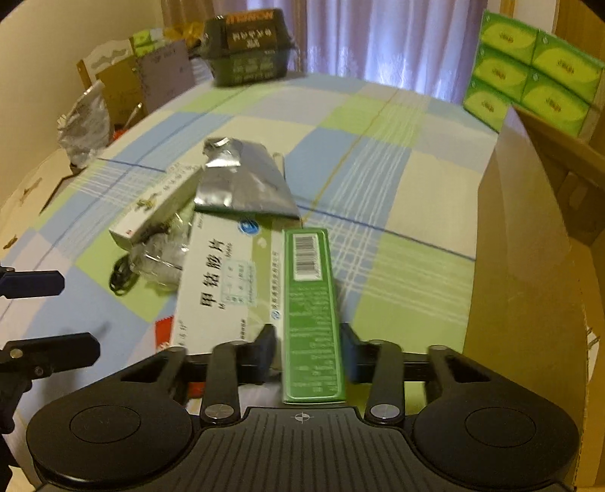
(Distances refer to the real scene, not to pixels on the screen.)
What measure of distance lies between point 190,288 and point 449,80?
147.3cm

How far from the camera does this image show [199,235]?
191 mm

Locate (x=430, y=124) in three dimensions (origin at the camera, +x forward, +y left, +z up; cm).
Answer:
(40.9, -22.1, 23.7)

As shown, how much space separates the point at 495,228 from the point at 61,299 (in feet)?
1.390

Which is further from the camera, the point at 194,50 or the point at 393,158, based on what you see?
the point at 194,50

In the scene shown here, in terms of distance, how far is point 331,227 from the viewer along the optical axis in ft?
0.883

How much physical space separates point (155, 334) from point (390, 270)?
204mm

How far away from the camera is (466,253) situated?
0.247 m

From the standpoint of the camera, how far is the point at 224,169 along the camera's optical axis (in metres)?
0.232

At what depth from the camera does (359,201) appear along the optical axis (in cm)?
29.0

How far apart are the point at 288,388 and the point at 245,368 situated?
3.0cm

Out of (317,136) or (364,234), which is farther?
(317,136)

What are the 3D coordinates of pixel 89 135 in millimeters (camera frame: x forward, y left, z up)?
(816, 852, 511)

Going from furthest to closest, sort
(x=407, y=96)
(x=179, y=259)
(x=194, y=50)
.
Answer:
1. (x=194, y=50)
2. (x=407, y=96)
3. (x=179, y=259)

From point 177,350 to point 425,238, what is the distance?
0.243 meters

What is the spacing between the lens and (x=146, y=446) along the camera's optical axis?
1.54 inches

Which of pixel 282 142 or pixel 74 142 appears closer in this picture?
pixel 282 142

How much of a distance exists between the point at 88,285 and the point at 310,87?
1.710 feet

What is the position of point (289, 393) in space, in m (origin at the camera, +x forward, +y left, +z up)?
(0.114, 0.005, -0.057)

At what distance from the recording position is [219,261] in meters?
0.186

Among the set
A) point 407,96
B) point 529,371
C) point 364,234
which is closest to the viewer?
point 529,371

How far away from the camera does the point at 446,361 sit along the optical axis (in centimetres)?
7.8

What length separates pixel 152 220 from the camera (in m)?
0.259
